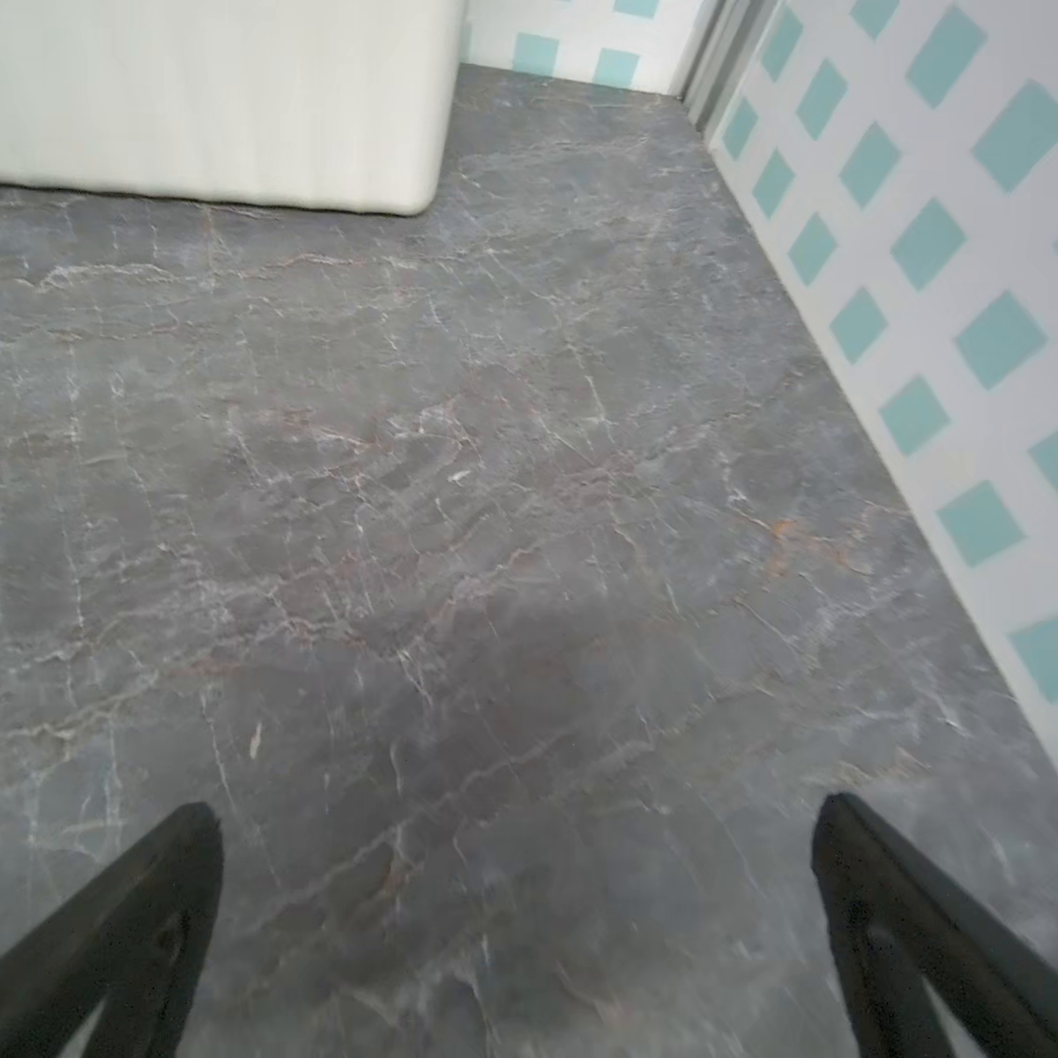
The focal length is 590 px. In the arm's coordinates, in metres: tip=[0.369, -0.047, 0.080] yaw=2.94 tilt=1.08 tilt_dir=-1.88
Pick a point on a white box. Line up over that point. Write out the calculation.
White box: at (42, 93)
Where the gripper would land: (455, 885)
Error right in the image ~ -0.159 m
Error up in the image ~ 0.205 m
Image right, in the arm's axes = (cos(yaw), sin(yaw)) = (cos(2.94), sin(2.94)) = (-0.980, 0.200)
Image up, in the arm's axes = (-sin(yaw), cos(yaw)) = (-0.200, -0.980)
Move = error right * image right + error up * image up = -0.159 * (-0.980, 0.200) + 0.205 * (-0.200, -0.980) = (0.115, -0.233) m
Target = tip + move = (0.369, -0.047) + (0.115, -0.233) = (0.484, -0.280) m
Distance to move = sqrt(0.115**2 + (-0.233)**2) = 0.260 m
Lined up to begin with (within 0.02 m)? 0.260 >= 0.02, so no
